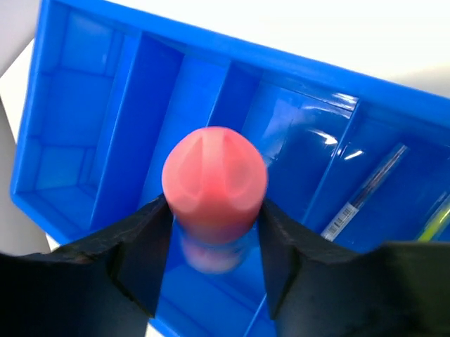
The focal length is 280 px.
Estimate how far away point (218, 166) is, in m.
0.107
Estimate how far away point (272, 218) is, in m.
0.106
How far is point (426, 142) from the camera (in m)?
0.179
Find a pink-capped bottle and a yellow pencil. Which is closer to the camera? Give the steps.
Pink-capped bottle: at (214, 179), depth ≈ 10.6 cm
Yellow pencil: at (439, 210), depth ≈ 17.8 cm
Comparison: 10.6 < 17.8
Answer: pink-capped bottle
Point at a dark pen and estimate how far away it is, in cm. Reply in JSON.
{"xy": [365, 193], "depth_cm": 19.3}
